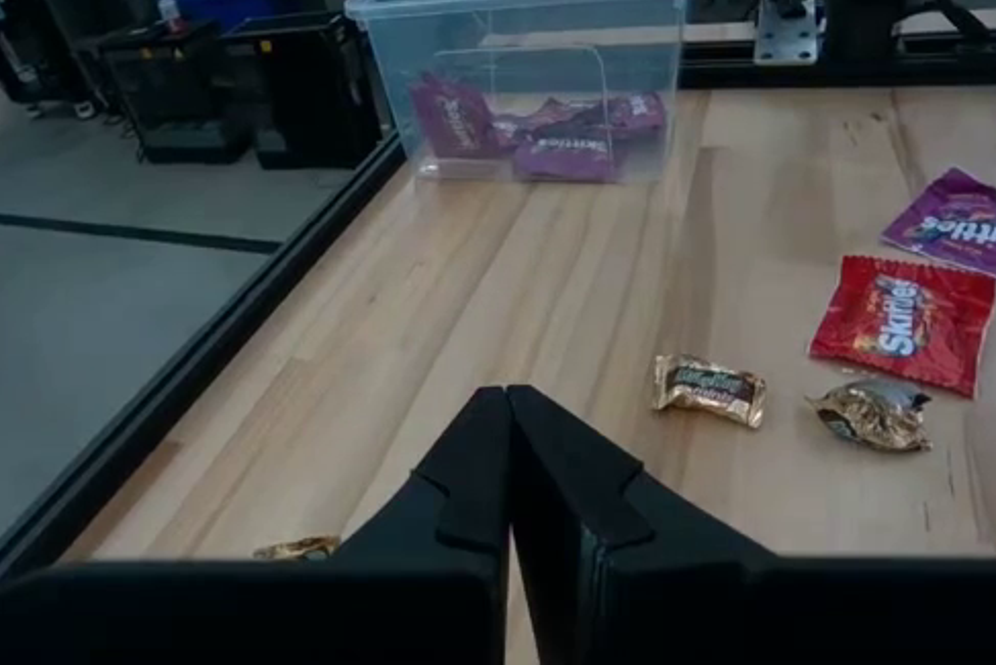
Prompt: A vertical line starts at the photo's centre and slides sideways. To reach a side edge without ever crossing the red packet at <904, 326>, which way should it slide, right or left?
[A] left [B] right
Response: [A]

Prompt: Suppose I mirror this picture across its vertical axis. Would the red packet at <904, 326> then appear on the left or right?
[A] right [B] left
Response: [B]

